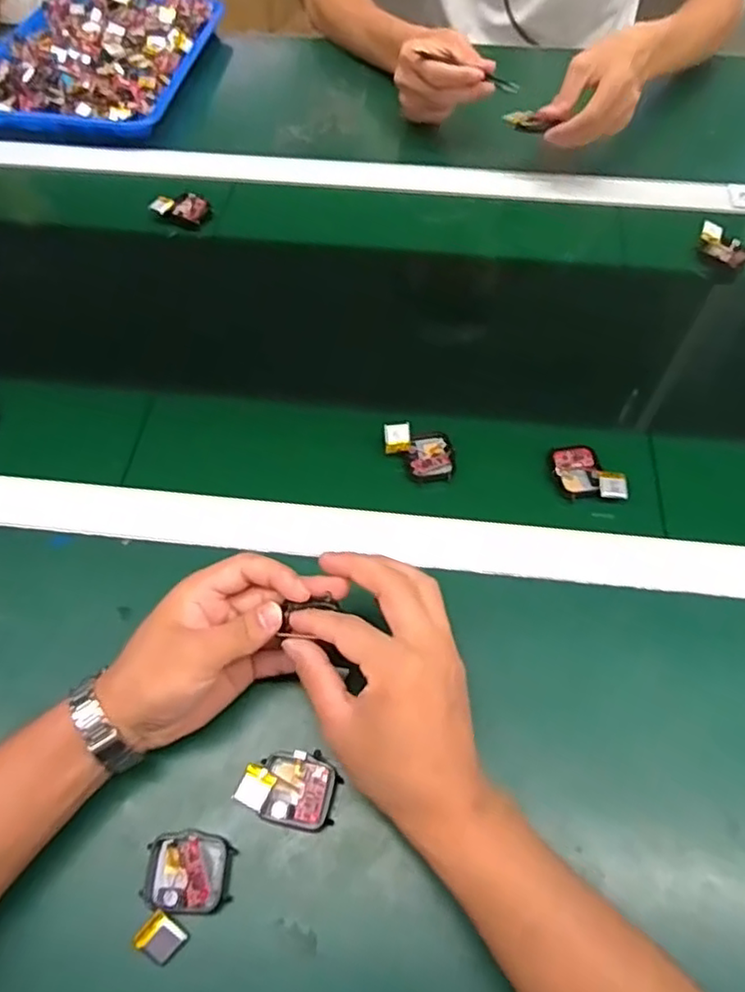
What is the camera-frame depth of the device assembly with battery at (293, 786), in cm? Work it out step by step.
Edge pixels: (244, 771), (333, 800)
Real span parallel to the image plane: about 5.5 cm
Span in pixels = sqrt((333 - 244)^2 + (800 - 771)^2) = 94 px
Focal length: about 650 px
Distance = focal length * real span / span in pixels = 650 * 5.5 / 94 = 38.0 cm
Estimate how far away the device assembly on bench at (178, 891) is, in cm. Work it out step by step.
Edge pixels: (187, 830), (164, 965)
Real span parallel to the image plane: about 7.6 cm
Span in pixels = sqrt((187 - 164)^2 + (965 - 830)^2) = 137 px
Distance = focal length * real span / span in pixels = 650 * 7.6 / 137 = 36.1 cm
